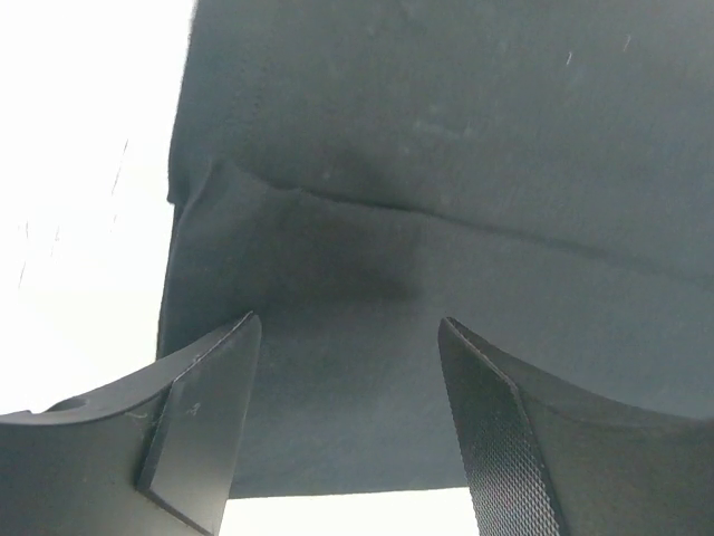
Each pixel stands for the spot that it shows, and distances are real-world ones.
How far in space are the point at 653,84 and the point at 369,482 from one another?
19.4 cm

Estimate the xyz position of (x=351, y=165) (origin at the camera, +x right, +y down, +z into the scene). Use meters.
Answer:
(0.001, -0.032, 0.133)

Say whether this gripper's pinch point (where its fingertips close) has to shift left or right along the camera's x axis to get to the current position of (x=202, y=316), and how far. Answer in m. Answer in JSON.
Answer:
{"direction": "left", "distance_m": 0.046}

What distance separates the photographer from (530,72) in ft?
0.446

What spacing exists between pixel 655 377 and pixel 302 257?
7.69 inches

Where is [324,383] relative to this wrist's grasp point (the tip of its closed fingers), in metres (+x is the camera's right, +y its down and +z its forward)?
(-0.008, 0.024, 0.015)

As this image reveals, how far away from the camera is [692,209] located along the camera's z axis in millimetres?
177

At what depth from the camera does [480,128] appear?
0.461ft

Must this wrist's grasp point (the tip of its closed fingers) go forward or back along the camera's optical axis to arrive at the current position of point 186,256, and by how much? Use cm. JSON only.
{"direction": "back", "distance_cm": 1.8}

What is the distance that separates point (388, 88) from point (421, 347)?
0.096 meters

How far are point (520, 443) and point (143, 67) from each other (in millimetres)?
119

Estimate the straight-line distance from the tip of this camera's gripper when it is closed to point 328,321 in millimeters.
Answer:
7

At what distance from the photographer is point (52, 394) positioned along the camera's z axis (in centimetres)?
14.4

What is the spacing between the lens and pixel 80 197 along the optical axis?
11.8cm

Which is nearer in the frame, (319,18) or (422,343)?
(319,18)

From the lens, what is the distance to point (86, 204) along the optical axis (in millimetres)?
119

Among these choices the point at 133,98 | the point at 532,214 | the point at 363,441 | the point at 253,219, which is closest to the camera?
the point at 133,98

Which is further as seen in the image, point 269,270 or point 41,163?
point 269,270

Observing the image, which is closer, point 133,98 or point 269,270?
point 133,98

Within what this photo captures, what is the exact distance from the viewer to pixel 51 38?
3.96 inches

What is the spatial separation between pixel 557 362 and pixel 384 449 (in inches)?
3.41

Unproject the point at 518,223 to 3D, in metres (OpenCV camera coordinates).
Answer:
(0.062, -0.018, 0.159)

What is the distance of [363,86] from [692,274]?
0.173 metres

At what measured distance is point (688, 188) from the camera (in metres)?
0.172

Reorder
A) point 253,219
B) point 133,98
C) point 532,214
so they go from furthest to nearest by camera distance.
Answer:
point 532,214 > point 253,219 > point 133,98

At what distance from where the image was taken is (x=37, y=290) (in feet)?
0.416

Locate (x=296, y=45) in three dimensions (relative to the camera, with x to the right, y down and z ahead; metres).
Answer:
(-0.014, -0.060, 0.115)
